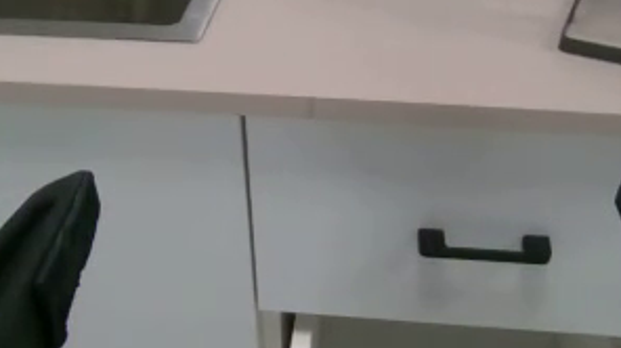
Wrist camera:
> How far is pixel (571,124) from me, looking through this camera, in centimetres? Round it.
45 centimetres
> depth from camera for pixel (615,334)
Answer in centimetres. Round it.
59 centimetres
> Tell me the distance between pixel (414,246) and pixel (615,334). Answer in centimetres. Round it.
21 centimetres
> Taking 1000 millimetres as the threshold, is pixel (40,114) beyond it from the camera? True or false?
False
